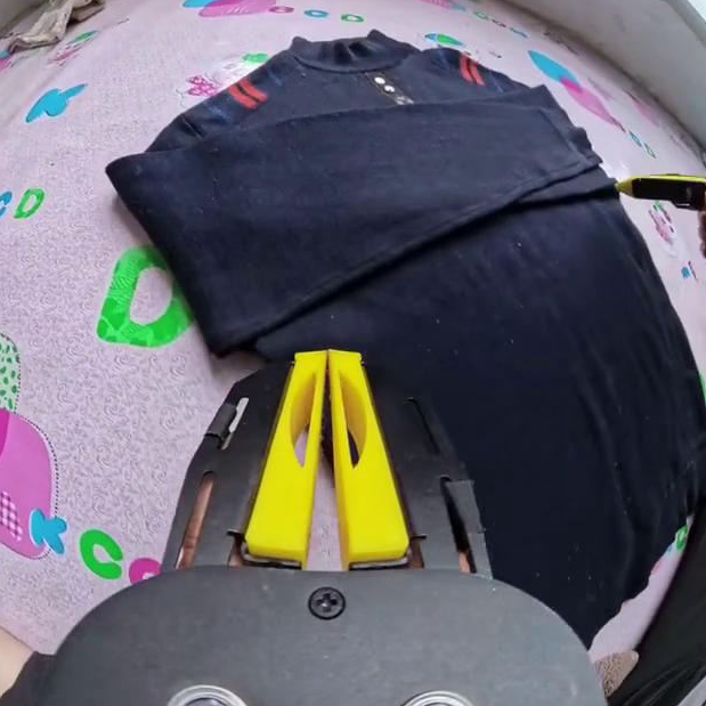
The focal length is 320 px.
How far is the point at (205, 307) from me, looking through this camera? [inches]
8.5 inches

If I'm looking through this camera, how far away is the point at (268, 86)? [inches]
10.9 inches

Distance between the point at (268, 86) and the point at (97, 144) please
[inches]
8.1 inches

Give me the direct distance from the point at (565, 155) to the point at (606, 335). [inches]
9.6 inches

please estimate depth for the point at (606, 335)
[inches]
11.1 inches

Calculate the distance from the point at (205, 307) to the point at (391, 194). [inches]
7.2 inches

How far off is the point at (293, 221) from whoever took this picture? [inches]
9.6 inches

